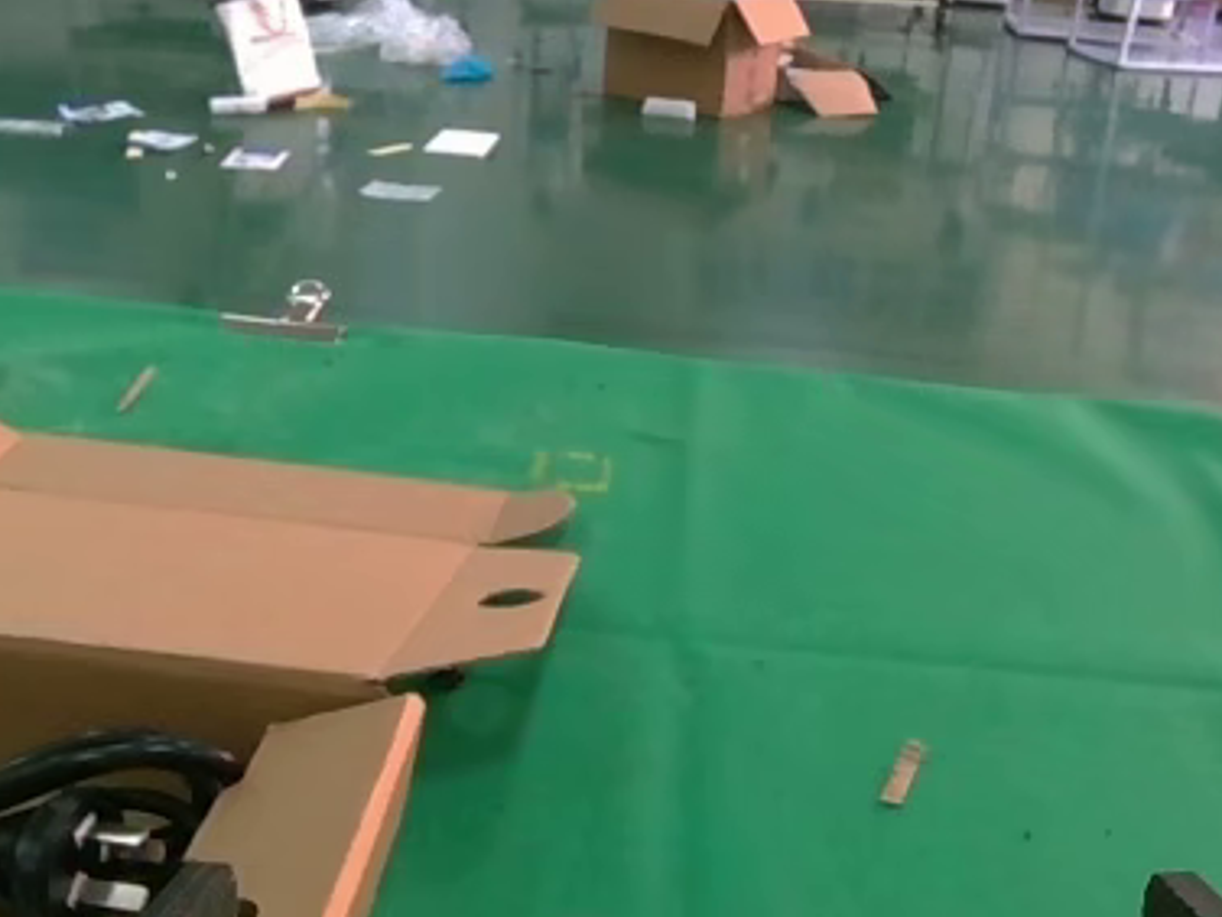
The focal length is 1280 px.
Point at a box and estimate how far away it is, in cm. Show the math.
Position in the image: (690, 47)
Edge pixels: (605, 40), (777, 58)
Apparent size = sqrt((777 - 605)^2 + (58 - 40)^2) = 173 px
Real size: about 55.9 cm
Depth = focal length * real size / apparent size = 1280 * 55.9 / 173 = 413.6 cm
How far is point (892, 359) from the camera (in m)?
2.606
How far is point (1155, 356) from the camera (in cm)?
268.3
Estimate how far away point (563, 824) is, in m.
0.417
